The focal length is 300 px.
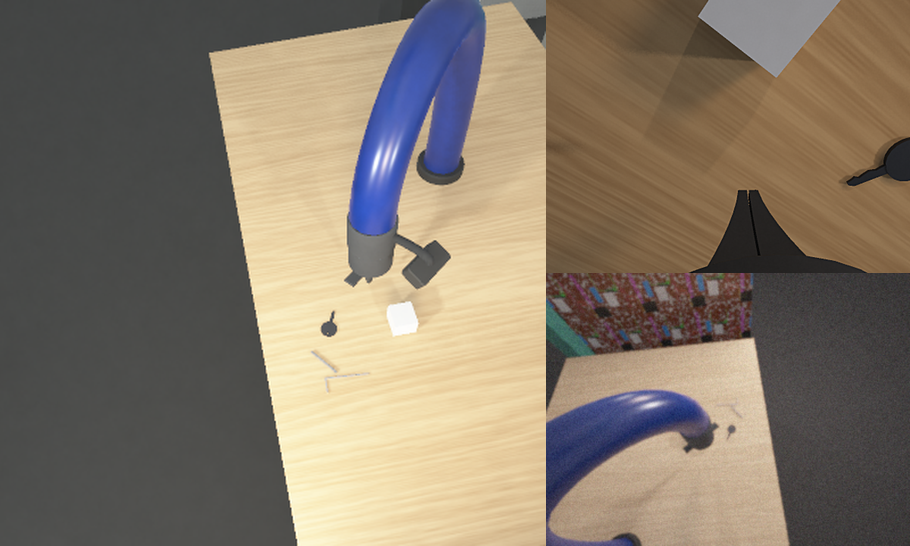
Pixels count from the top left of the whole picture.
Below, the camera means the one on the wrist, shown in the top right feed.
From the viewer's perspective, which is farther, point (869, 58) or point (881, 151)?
point (881, 151)

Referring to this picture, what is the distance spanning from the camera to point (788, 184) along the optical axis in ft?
0.583

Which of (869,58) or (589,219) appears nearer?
(869,58)

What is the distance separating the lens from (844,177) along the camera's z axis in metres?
0.176

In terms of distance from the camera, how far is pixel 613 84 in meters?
0.150

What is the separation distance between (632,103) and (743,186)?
0.079 metres

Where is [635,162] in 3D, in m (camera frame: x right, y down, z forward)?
(-0.053, 0.014, 0.170)

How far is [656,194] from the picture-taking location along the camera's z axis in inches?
7.06

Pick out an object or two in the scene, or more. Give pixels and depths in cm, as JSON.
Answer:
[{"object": "key", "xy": [901, 162], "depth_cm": 16.9}, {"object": "block", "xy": [767, 26], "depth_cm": 11.0}]

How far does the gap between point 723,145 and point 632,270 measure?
11.5 centimetres

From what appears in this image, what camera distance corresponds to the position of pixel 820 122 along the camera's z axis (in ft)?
0.528

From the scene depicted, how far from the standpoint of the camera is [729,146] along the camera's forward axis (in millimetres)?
166

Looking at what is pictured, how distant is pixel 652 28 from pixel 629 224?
0.396 feet

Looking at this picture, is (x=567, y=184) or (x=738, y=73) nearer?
(x=738, y=73)

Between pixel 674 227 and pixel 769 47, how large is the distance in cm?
13.0

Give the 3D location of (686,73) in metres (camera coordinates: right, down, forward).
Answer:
(-0.021, -0.031, 0.149)

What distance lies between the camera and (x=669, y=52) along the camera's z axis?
144 mm

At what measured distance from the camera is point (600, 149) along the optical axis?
0.544 ft
